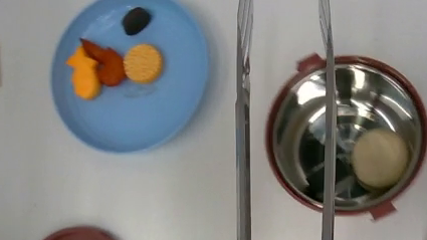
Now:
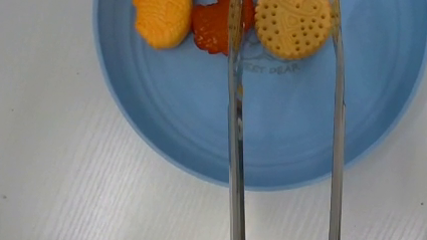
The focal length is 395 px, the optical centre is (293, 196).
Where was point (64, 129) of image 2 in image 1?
[54, 157]
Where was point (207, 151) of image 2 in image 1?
[123, 140]
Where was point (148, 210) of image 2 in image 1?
[103, 183]
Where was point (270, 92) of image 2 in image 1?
[146, 100]
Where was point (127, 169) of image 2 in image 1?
[88, 166]
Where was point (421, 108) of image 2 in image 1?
[225, 79]
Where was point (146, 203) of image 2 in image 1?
[101, 180]
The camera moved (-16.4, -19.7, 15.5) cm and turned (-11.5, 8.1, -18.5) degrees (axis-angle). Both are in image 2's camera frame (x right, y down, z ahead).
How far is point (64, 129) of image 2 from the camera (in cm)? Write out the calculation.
In image 1: (54, 157)
Lens distortion: small
Without the rotation = (54, 157) rotated by (11.5, -8.1, 18.5) degrees = (-5, -32)
Disparity in y = -32 − 129 = -161 px
Pixels from centre = -32 − 196 = -228 px
Depth = (focal length × move down − pixels from centre × move ahead) ÷ disparity = (395 × (-19.7) − (-228) × 15.5) ÷ (-161) = (-7781.5 − (-3534)) ÷ (-161) = -4247.5 ÷ (-161) = 26.4 cm
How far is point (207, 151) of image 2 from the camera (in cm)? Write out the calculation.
In image 1: (123, 140)
Lens distortion: small
Without the rotation = (123, 140) rotated by (11.5, -8.1, 18.5) degrees = (83, -21)
Disparity in y = -21 − 151 = -172 px
Pixels from centre = -21 − 196 = -217 px
Depth = (focal length × move down − pixels from centre × move ahead) ÷ disparity = (395 × (-19.7) − (-217) × 15.5) ÷ (-172) = (-7781.5 − (-3363.5)) ÷ (-172) = -4418 ÷ (-172) = 25.7 cm
